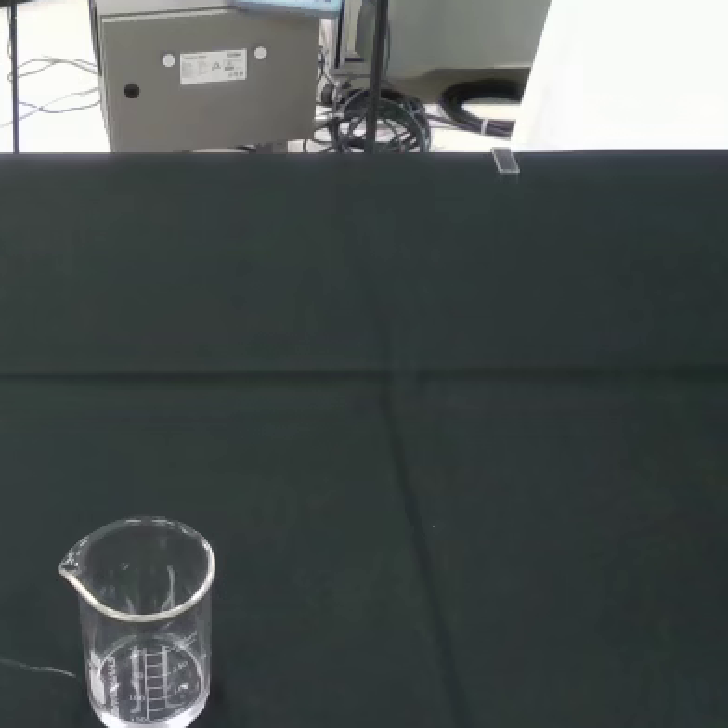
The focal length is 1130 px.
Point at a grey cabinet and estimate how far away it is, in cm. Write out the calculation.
Position in the image: (210, 60)
Edges: (99, 64), (316, 64)
Size in the image = 316 − 99 = 217 px
True size ≈ 43.1 cm
Depth = focal length × true size ÷ size in the image = 1130 × 43.1 ÷ 217 = 224.4 cm
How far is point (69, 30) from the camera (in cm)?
296.3
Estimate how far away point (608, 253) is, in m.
0.939
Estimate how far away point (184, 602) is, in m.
0.569
